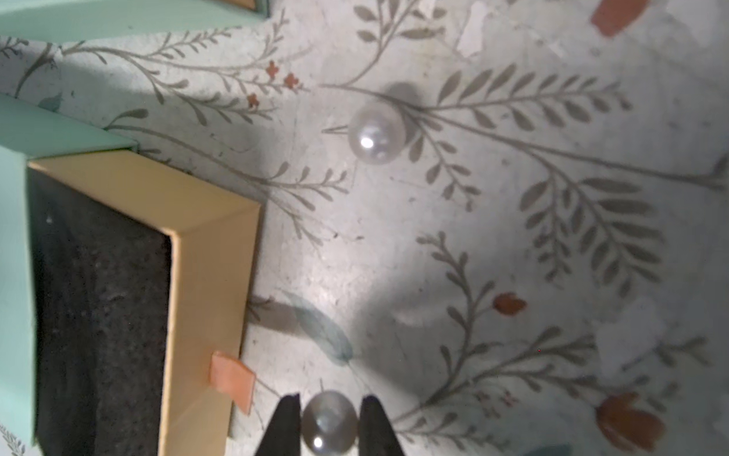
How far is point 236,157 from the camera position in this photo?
11.2 cm

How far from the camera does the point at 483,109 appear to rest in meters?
0.086

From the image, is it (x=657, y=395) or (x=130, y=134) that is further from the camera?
(x=130, y=134)

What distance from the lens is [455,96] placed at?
0.288ft

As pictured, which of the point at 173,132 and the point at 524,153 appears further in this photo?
the point at 173,132

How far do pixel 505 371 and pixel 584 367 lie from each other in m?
0.017

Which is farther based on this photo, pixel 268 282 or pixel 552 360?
pixel 268 282

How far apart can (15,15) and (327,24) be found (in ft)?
0.252

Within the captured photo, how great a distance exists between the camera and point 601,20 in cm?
7.6

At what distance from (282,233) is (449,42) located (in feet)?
0.210

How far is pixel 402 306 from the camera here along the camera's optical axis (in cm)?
10.5

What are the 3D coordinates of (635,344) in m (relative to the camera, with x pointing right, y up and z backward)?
(0.056, -0.022, -0.088)

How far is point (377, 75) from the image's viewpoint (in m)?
0.092

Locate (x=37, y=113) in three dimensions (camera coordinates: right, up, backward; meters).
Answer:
(-0.119, 0.039, -0.130)

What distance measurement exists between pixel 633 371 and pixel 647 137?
4.6 centimetres

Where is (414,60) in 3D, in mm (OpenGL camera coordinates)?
(11, 36, -89)

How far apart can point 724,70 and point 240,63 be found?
0.104 metres

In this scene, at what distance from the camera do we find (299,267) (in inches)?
4.46

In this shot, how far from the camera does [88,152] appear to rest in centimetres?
10.9

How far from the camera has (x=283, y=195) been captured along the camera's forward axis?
109mm
